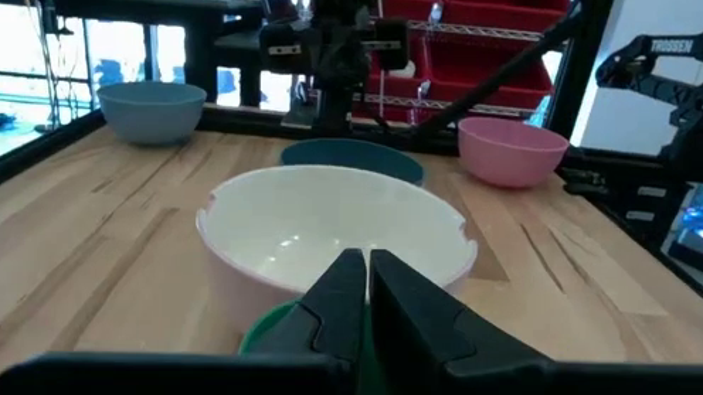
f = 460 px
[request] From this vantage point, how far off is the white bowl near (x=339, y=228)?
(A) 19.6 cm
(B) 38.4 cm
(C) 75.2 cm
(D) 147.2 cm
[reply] (B)
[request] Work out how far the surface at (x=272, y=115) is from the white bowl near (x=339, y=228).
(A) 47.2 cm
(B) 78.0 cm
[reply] (A)
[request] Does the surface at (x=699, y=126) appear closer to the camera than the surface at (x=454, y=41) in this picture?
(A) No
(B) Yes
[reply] (B)
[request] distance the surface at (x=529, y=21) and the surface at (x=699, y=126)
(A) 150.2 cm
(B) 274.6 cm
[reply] (A)
